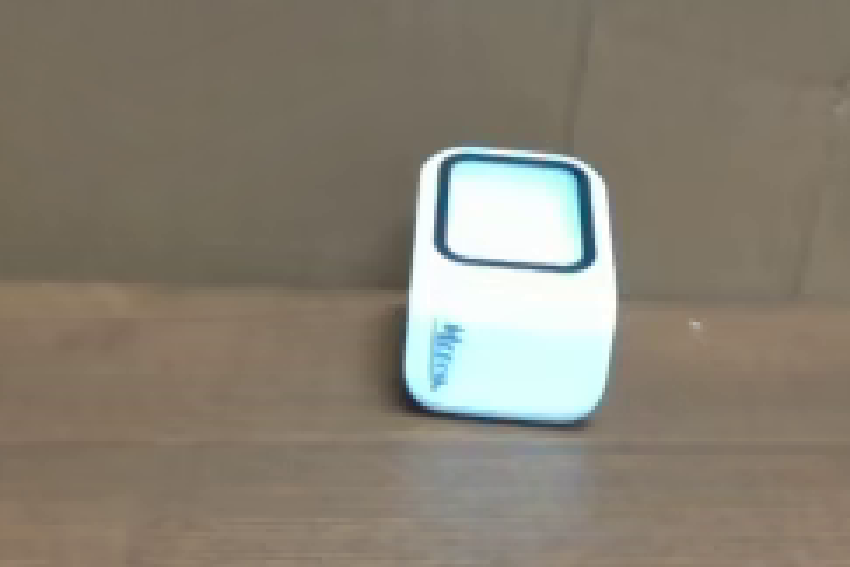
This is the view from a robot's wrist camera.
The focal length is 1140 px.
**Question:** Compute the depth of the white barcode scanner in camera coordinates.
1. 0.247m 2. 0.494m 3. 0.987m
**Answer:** 2

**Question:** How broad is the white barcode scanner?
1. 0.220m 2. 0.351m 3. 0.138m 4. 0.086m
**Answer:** 4

